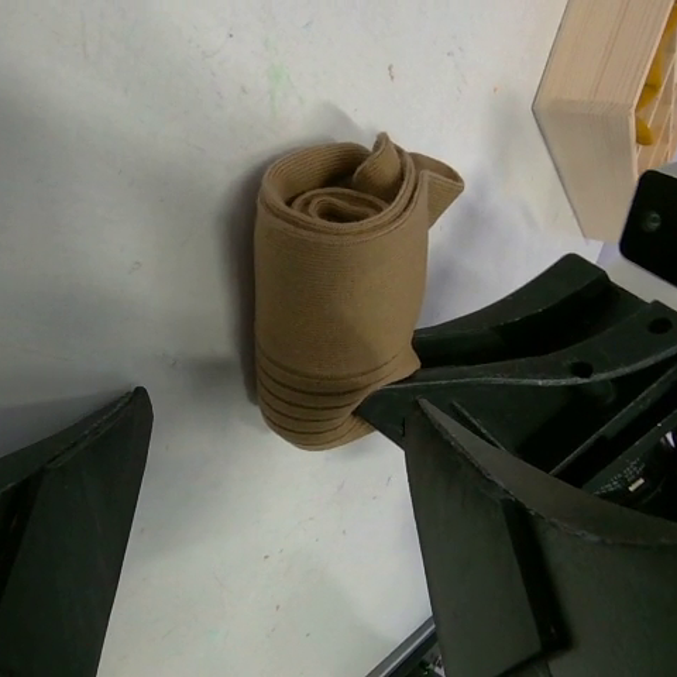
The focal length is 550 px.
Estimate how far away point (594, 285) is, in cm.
22.0
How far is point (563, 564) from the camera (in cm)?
6.0
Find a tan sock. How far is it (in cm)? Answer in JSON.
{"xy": [346, 210], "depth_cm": 15.3}
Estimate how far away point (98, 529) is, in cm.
11.1
